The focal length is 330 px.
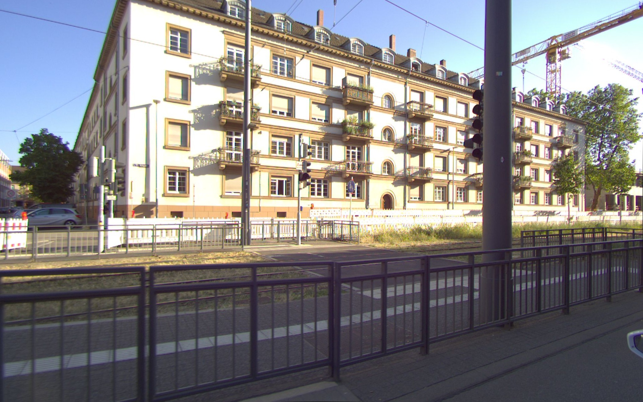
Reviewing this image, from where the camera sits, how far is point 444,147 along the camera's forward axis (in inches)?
1441

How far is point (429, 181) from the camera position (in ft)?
116

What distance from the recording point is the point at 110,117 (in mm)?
27880

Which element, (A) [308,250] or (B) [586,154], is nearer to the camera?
(A) [308,250]

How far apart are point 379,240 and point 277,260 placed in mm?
7161

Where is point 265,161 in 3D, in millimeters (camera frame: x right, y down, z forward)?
(-4642, -3217, 26249)

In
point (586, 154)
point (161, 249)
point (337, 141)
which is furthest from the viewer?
point (586, 154)

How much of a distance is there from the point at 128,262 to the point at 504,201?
8.91m

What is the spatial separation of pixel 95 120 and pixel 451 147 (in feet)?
139

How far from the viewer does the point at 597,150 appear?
55162 millimetres

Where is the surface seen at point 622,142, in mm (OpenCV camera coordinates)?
(48100, -9390, 53111)

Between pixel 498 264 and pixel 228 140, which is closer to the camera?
pixel 498 264

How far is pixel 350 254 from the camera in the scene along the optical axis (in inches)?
411

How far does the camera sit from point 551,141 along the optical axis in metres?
48.1

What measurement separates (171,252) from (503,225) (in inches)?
377

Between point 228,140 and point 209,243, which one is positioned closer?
point 209,243

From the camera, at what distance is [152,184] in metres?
22.3

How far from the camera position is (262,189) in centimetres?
2613

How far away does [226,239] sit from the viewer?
1351 centimetres

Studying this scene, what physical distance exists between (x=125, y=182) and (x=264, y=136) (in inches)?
402

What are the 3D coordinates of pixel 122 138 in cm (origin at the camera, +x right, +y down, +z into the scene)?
(-1451, -450, 2367)

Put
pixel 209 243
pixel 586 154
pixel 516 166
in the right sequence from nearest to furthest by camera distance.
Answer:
pixel 209 243 → pixel 516 166 → pixel 586 154

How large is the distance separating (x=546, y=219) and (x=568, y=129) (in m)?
33.3
